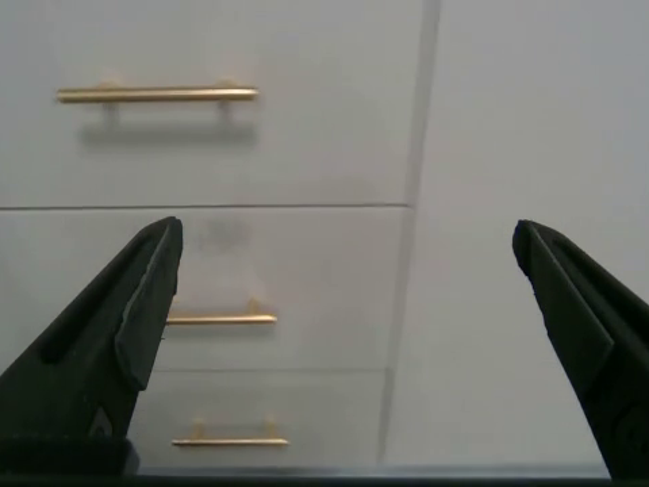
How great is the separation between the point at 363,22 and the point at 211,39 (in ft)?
0.36

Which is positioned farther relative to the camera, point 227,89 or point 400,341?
point 400,341

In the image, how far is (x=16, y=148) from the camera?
36.2cm

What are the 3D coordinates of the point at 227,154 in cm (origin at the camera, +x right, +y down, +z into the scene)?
(-8.0, -7.3, 36.8)

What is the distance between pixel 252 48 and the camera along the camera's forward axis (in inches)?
12.58

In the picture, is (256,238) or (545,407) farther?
(545,407)

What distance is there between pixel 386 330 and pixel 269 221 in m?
0.19

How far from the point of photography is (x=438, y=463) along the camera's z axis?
663mm

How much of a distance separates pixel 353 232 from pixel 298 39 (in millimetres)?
174

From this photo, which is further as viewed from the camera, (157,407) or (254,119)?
(157,407)

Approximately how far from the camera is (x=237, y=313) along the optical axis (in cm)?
46.8

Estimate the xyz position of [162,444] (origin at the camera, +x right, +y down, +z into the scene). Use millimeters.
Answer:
(-229, 285, 621)

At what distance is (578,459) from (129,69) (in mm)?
794

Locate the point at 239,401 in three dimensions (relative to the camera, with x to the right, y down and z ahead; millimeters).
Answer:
(-107, 201, 559)

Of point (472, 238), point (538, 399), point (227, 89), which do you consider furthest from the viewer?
point (538, 399)

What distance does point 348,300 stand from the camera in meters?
0.46

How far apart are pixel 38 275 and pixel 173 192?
18.2cm

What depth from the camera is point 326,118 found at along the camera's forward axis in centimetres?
35.2

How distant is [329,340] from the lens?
1.631 feet

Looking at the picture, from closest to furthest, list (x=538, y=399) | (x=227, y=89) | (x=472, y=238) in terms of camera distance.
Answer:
(x=227, y=89) → (x=472, y=238) → (x=538, y=399)

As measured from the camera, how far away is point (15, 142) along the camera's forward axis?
359 mm

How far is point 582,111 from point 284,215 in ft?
0.86

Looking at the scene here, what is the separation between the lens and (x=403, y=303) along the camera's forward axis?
1.541 ft
